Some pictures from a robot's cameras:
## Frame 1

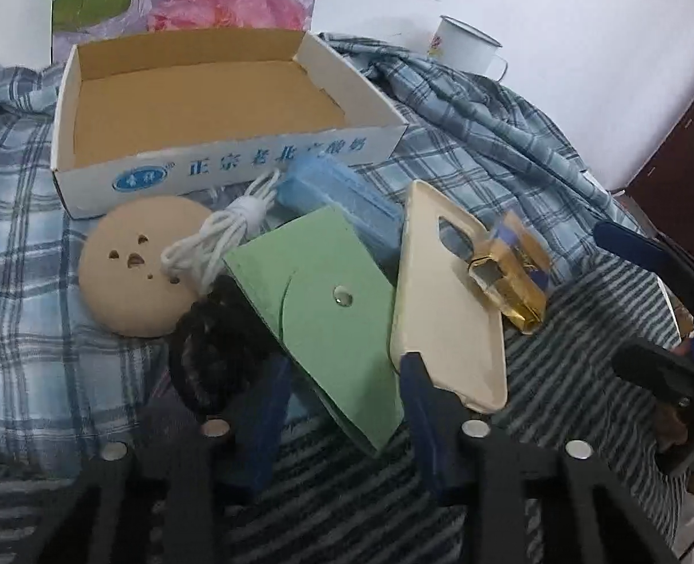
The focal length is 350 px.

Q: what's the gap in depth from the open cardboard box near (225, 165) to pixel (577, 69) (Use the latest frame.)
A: 0.55 m
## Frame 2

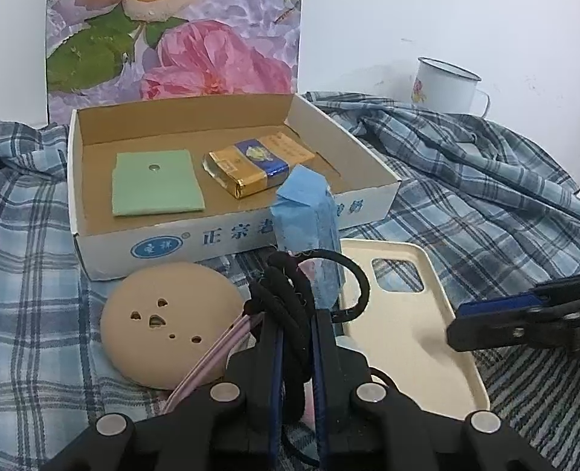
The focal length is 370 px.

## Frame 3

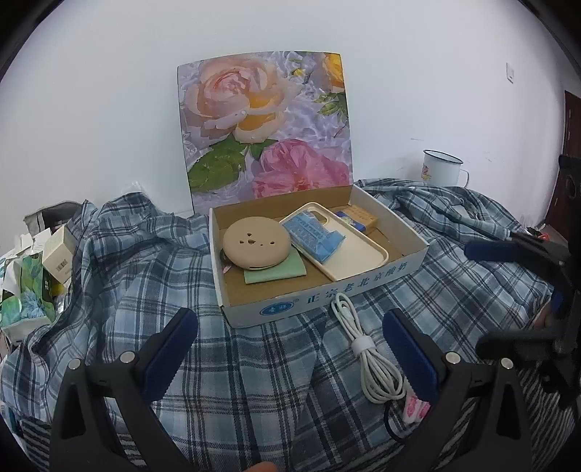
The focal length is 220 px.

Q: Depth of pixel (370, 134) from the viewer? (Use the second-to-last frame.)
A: 0.41 m
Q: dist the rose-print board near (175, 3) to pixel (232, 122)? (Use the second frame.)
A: 0.15 m
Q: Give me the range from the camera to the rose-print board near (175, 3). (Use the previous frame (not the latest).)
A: 0.33 m
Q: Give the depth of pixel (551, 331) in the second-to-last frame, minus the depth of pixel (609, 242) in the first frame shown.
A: -0.03 m
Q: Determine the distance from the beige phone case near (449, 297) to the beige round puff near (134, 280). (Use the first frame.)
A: 0.16 m
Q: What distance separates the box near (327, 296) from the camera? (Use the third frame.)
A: 0.21 m
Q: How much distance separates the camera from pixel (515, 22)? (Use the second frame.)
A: 0.61 m
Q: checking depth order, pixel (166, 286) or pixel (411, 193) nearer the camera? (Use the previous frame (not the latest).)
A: pixel (166, 286)
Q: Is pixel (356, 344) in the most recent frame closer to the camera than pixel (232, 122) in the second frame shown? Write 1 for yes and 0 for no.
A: 1
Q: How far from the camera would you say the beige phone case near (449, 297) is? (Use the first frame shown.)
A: 0.18 m
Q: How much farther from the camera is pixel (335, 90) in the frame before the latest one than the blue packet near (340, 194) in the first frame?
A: 0.38 m
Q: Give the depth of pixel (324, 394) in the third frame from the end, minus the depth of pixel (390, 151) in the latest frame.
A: -0.37 m
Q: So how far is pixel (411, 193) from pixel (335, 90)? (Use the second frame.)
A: 0.29 m
